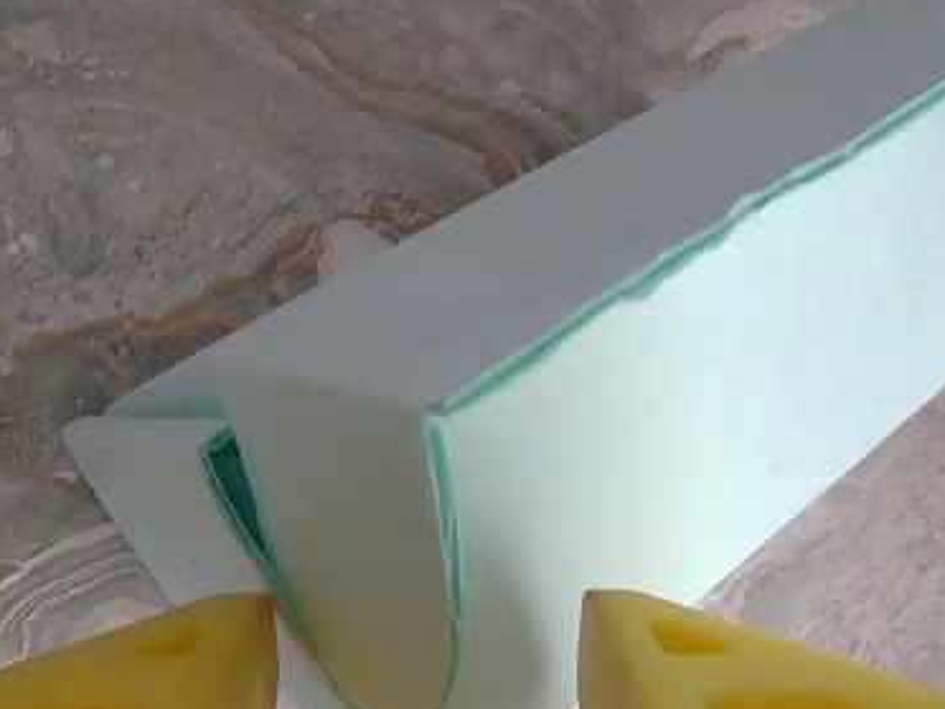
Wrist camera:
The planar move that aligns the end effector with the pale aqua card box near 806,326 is 4.9 centimetres right and 1.1 centimetres up.
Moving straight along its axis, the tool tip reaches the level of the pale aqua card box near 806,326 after 4.4 centimetres.
